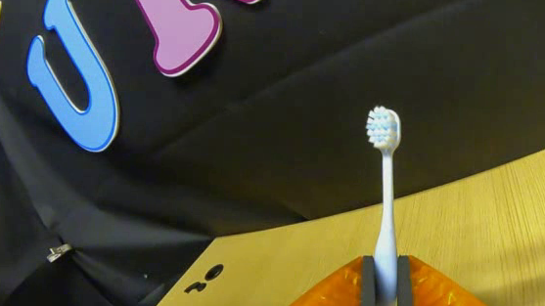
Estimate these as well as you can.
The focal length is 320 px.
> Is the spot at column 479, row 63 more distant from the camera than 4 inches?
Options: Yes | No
Yes
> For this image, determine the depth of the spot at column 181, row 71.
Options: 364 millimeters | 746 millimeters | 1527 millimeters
364 millimeters
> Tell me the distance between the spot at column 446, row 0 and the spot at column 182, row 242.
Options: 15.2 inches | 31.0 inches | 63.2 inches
31.0 inches
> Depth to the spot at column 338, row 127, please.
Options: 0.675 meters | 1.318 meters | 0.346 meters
0.346 meters
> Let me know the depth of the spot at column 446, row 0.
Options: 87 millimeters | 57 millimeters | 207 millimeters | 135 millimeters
207 millimeters
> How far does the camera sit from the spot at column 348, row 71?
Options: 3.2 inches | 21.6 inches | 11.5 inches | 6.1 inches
11.5 inches
